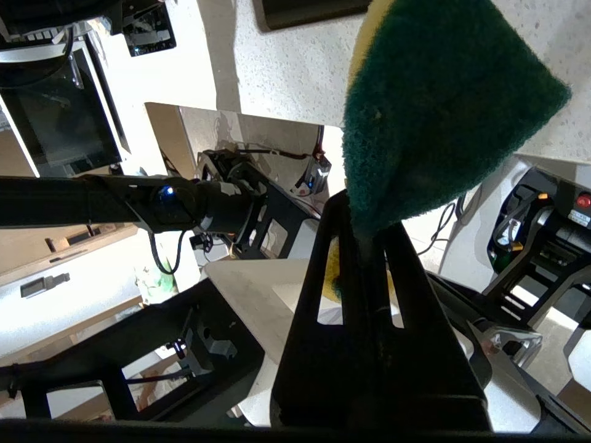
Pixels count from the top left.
estimated 3D distance, pixel (113, 254) to pixel (22, 80) (cm) = 244.3
camera depth of pixel (117, 295) (cm) = 336.5
pixel (576, 189) depth estimate (cm) = 79.0
pixel (113, 254) depth (cm) = 338.8
real distance pixel (576, 189) to pixel (117, 295) (cm) = 337.2
pixel (53, 148) camera range (cm) = 130.6
measured distance pixel (53, 148) to pixel (566, 419) (cm) = 146.4
